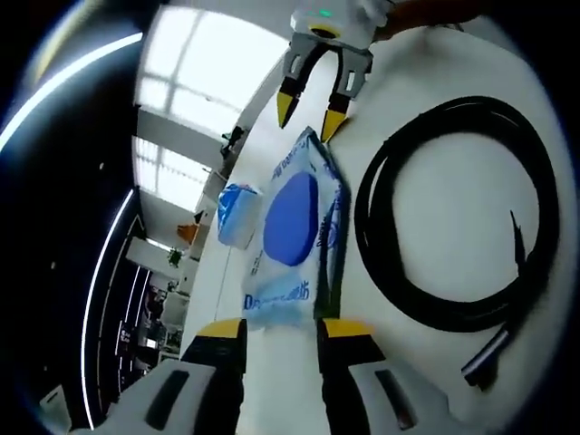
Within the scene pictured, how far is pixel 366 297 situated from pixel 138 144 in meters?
4.000

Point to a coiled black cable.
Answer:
[366,209]

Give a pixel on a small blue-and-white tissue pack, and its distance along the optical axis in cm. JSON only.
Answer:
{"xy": [236, 213], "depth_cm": 30.7}

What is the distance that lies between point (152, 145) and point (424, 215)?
3760mm

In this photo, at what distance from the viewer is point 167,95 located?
176.5 cm

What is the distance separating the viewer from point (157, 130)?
223.9 cm

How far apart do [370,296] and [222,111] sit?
269.2cm

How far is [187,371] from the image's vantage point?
52 mm

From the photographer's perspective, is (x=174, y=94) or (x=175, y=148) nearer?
(x=174, y=94)

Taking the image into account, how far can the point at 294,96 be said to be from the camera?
0.638 feet

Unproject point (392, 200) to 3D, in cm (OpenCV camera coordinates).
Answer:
(7.1, -1.9, 11.2)

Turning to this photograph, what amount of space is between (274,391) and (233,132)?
2476 mm

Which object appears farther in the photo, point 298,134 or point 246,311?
point 298,134

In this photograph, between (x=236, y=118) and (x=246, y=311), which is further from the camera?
(x=236, y=118)

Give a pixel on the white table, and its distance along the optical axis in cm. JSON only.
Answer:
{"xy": [435, 209], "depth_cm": 8.2}

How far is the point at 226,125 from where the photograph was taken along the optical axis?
227.1cm

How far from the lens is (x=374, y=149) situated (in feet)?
0.470

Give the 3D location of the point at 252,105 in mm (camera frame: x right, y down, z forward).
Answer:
(-408, -1515, 1953)

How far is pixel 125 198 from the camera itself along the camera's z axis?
314.4 cm

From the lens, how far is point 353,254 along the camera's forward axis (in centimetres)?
12.7
